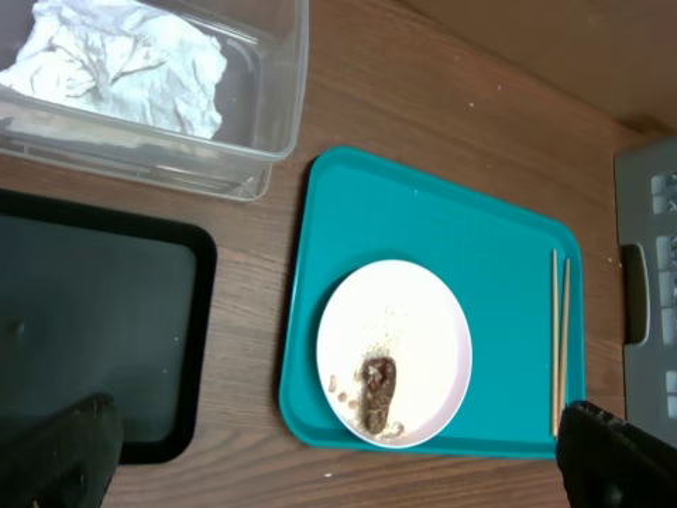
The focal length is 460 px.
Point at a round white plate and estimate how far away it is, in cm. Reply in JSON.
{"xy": [394, 315], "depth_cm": 48.2}
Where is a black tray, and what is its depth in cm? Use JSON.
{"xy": [50, 291], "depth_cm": 35.6}
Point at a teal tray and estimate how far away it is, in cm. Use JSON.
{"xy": [385, 212], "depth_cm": 51.3}
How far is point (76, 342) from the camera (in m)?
0.357
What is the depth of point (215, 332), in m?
0.407
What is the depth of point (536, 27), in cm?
59.9
